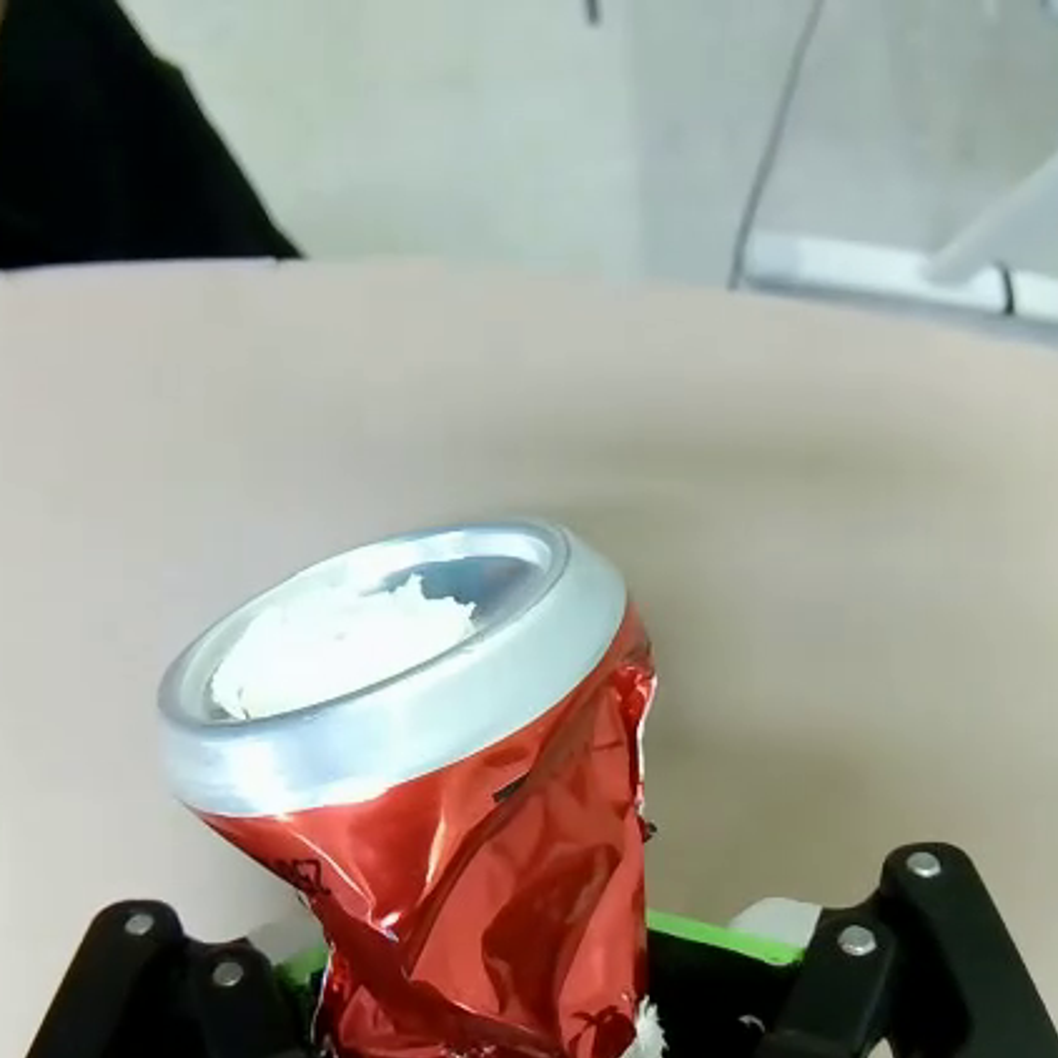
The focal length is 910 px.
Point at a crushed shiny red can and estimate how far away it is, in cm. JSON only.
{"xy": [447, 808], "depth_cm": 9.0}
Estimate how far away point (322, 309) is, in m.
0.166
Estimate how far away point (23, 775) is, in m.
0.173
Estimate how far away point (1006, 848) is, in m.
0.161
